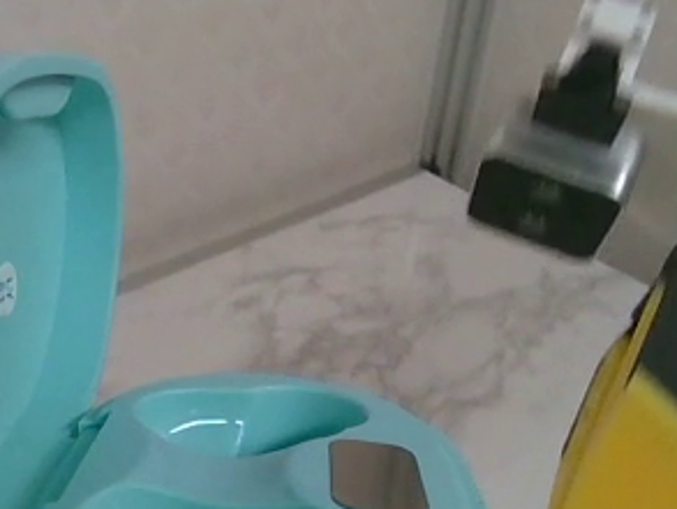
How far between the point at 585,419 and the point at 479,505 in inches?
7.22

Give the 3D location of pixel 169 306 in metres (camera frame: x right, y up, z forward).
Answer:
(-0.135, -0.042, 0.710)

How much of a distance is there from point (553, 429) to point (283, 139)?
359 millimetres

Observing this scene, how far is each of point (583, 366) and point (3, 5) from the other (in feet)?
1.614

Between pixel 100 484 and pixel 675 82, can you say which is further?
pixel 675 82

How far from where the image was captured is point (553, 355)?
0.718 meters

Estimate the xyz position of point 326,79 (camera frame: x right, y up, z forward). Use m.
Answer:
(-0.012, 0.159, 0.837)

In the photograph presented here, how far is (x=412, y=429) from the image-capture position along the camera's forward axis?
0.093m

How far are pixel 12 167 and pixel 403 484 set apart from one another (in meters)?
0.047

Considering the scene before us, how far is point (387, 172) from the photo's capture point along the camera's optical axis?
972 mm

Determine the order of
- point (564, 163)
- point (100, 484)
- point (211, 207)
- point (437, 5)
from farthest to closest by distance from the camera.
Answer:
point (437, 5)
point (211, 207)
point (564, 163)
point (100, 484)

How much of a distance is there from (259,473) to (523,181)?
0.633 ft

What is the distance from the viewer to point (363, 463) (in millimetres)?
84

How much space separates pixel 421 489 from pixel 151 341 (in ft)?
2.001

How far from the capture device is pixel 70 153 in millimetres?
95

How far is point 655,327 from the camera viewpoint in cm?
20.7

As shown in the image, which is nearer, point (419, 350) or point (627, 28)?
point (627, 28)

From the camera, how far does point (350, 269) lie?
0.785 metres

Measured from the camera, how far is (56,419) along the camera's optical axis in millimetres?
93

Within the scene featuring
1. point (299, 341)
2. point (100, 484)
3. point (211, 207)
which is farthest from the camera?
point (211, 207)

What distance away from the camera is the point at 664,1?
80.6cm

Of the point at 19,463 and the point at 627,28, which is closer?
the point at 19,463

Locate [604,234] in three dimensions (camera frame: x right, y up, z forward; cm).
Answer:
(7.5, 0.5, 26.4)
